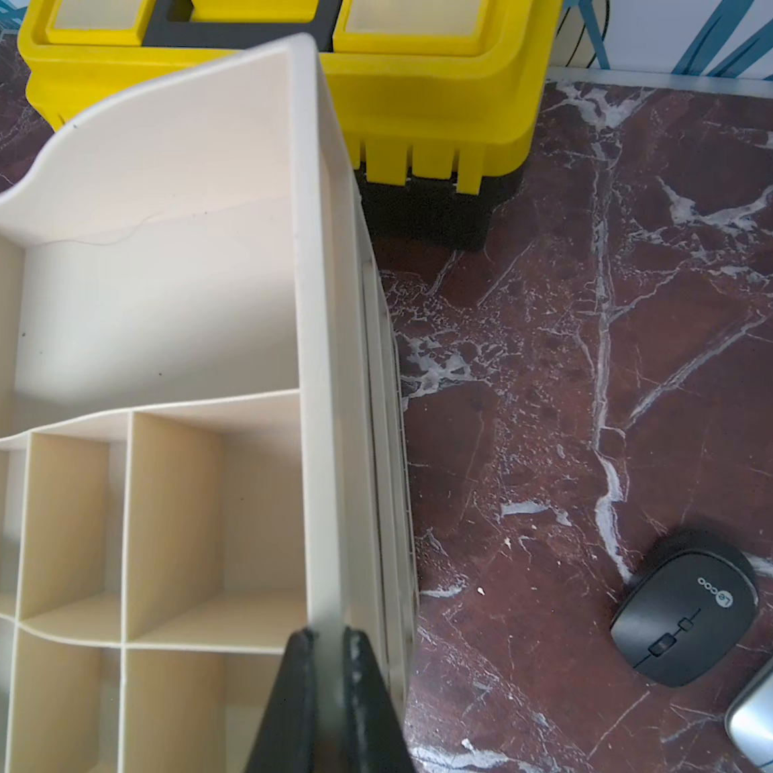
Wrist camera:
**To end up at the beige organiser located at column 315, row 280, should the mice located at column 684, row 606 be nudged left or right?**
left

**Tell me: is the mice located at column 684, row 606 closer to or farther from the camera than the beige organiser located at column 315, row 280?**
farther

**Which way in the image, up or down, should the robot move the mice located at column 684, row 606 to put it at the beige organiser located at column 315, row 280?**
up

